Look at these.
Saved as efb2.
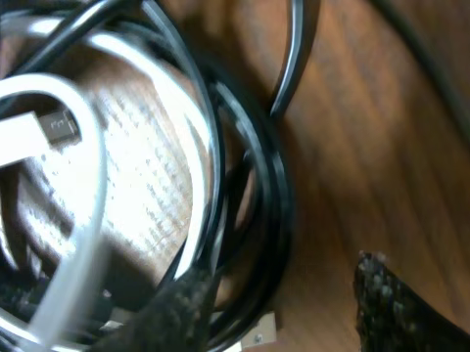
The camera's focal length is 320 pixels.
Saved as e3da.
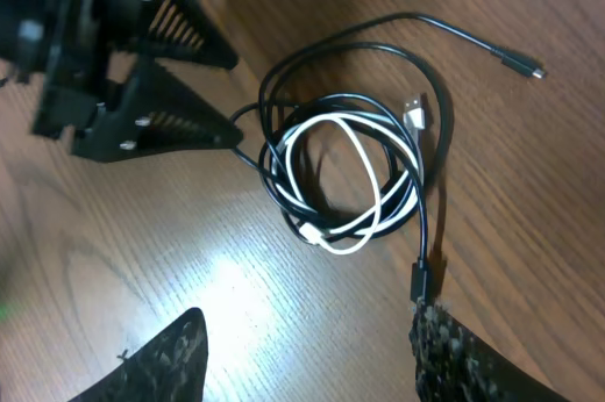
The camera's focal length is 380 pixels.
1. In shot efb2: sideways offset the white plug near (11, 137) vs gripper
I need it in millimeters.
It comes to 73 mm to the left.
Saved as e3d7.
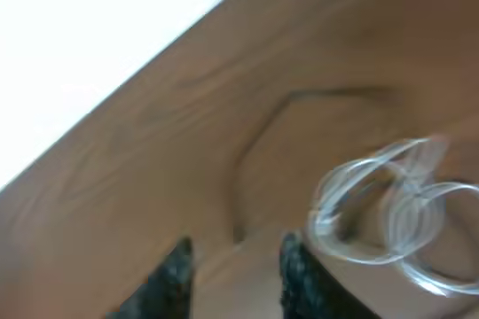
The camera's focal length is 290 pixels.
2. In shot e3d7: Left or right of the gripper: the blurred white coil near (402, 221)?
Should be right.
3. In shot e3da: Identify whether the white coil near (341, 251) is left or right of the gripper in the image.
Should be right.
